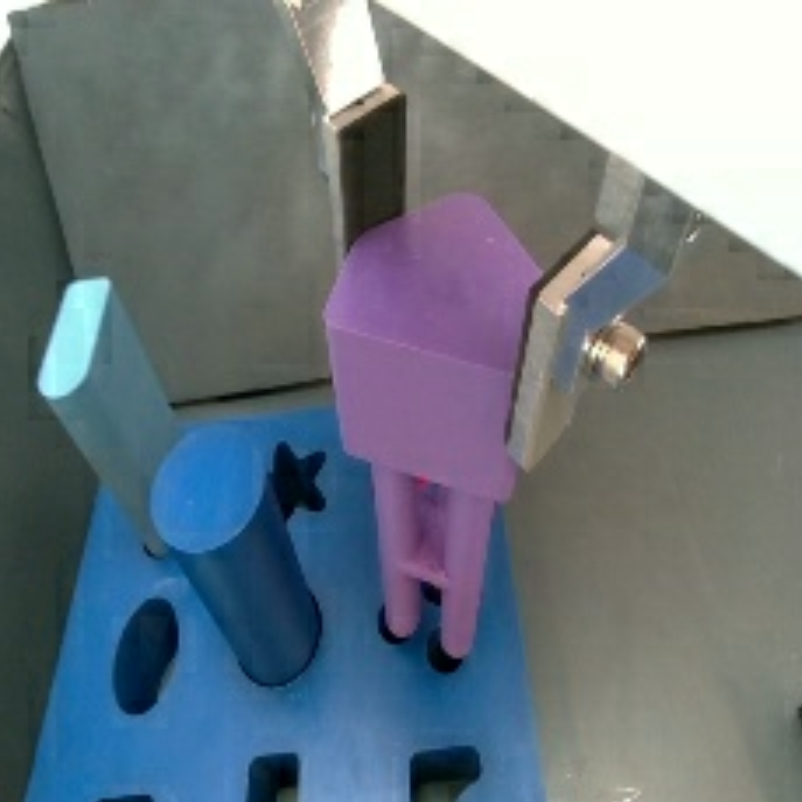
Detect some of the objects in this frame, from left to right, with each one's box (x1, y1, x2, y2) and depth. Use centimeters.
light blue block: [39, 280, 179, 553]; 22.6 cm
blue cylinder: [151, 424, 319, 686]; 18.8 cm

